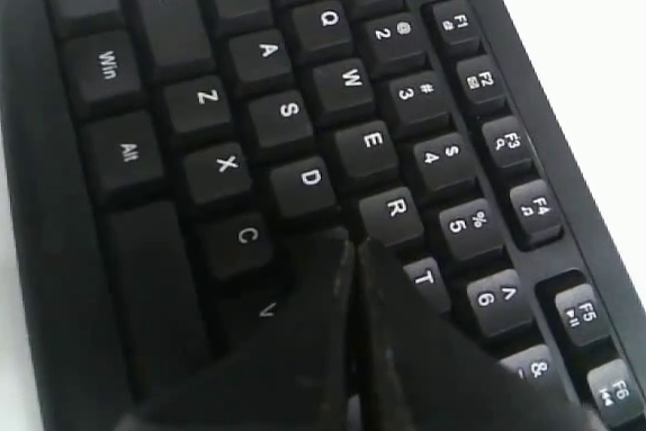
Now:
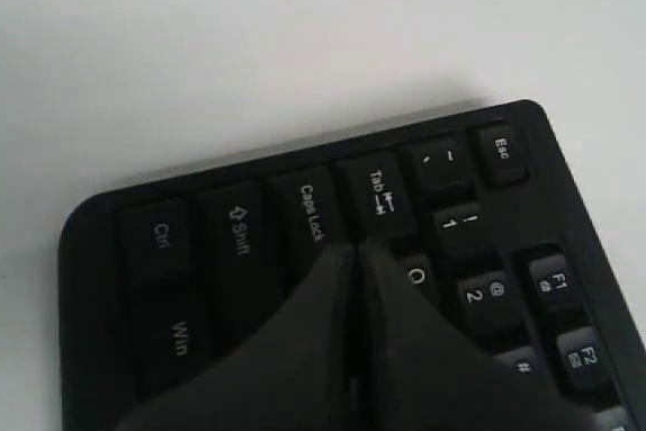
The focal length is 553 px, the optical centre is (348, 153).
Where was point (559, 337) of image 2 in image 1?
[460, 64]
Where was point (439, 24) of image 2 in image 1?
out of view
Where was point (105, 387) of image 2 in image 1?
[39, 108]
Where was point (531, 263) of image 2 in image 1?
[434, 6]
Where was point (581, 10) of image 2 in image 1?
out of view
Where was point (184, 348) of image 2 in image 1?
[112, 74]
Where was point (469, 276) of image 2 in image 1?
[379, 18]
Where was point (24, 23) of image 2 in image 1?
out of view
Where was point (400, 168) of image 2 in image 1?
out of view
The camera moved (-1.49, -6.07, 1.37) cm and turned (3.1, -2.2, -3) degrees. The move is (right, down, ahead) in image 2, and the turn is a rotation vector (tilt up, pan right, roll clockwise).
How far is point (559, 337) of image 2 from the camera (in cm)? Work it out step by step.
Match in image 1: (460, 64)
Lens distortion: small
Without the rotation = (460, 64) rotated by (-3.1, 2.2, 3) degrees = (485, 100)
Disparity in y = 100 - 337 = -237 px
Pixels from centre = 100 - 153 = -53 px
Depth = (focal length · move down - pixels from centre · move ahead) / disparity = (553 · (-6.07) - (-53) · 1.37) / (-237) = (-3356.71 - (-72.61)) / (-237) = -3284.1 / (-237) = 13.9 cm
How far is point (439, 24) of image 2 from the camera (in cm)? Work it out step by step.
Match in image 1: out of view, so can't triangulate
Estimated depth ≈ 18.9 cm
